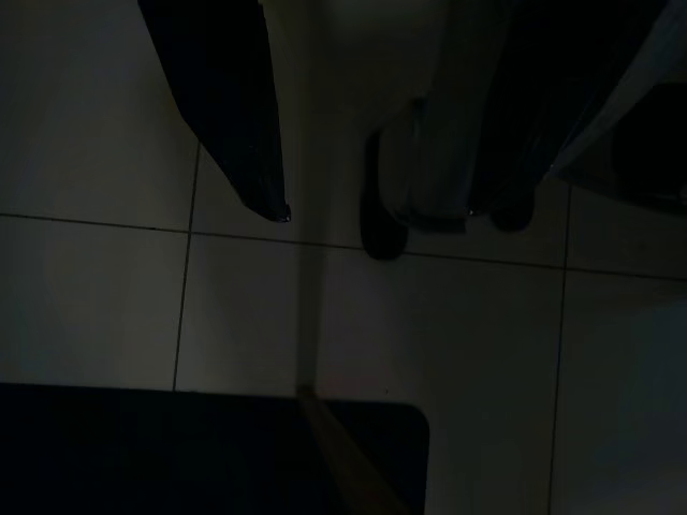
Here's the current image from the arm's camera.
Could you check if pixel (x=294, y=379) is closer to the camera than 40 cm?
No
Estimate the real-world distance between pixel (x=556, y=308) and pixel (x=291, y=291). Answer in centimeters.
41.2 cm
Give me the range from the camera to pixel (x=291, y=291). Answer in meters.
0.627 m
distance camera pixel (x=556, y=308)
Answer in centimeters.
66.3 cm
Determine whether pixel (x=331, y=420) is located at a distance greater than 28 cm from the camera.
Yes
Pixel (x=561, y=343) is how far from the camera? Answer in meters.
0.665 m
